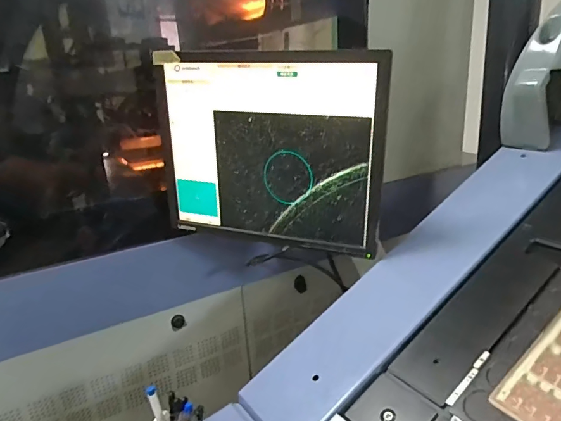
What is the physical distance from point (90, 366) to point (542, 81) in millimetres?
998

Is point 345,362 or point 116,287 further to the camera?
point 116,287

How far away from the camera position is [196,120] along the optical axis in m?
0.722

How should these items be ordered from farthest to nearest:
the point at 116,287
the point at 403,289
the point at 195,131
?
1. the point at 116,287
2. the point at 195,131
3. the point at 403,289

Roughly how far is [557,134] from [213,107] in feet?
1.929

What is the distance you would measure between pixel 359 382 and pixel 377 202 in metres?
0.266

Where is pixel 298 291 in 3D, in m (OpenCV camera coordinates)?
(0.048, 0.218, 1.153)

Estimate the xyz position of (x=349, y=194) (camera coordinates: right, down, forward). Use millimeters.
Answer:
(105, -24, 650)

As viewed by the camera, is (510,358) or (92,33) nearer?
(510,358)

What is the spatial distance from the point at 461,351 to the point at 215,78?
0.509 metres

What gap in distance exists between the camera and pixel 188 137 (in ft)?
2.439

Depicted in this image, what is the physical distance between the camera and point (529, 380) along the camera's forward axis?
43.3 centimetres

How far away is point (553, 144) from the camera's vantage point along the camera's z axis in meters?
0.724

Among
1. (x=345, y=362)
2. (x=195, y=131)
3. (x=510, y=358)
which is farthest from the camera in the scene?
(x=195, y=131)

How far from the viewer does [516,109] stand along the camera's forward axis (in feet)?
2.369

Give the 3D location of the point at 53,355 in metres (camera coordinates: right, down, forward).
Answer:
(-0.445, 0.284, 0.842)

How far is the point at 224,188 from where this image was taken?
0.731 metres

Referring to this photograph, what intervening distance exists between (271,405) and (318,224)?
27.9 cm

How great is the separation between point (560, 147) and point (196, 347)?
861 millimetres

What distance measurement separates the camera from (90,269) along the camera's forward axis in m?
0.820

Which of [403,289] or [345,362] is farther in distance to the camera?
[403,289]

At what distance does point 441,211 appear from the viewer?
27.21 inches

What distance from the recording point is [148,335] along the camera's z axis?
0.959 meters
